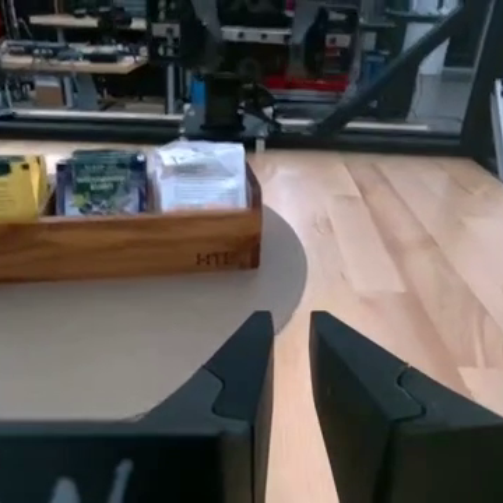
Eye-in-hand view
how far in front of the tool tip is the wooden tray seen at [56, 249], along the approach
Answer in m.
0.207 metres
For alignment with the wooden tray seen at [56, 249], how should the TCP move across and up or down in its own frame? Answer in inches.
Left: 5.9 inches, down: 2.0 inches
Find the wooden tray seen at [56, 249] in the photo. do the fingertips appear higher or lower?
Lower
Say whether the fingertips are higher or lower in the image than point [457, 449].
Higher
